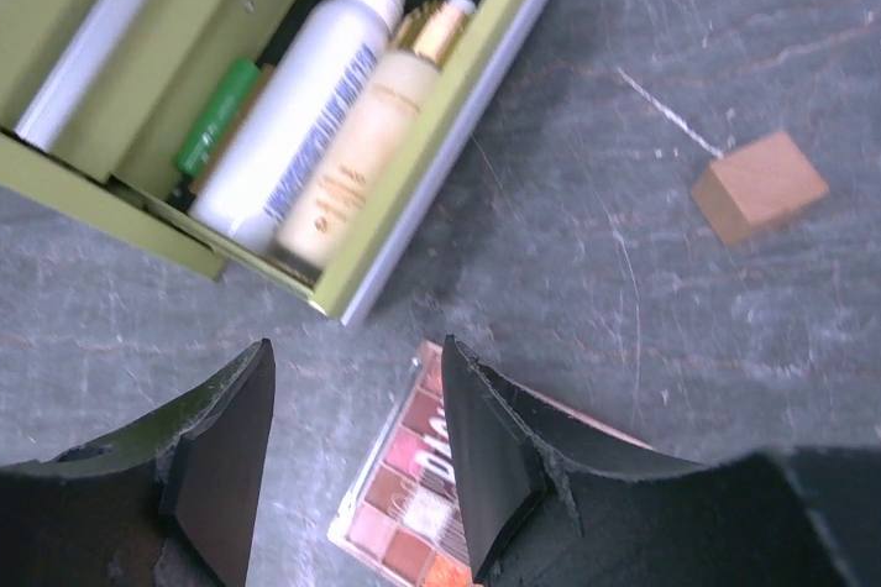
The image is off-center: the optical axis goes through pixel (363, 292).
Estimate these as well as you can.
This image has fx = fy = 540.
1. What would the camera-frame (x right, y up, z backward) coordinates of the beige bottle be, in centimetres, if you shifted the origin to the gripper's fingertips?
(1.2, 9.7, -8.5)
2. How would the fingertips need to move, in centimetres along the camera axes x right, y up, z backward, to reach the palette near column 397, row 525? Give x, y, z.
(1.7, -8.8, -8.9)
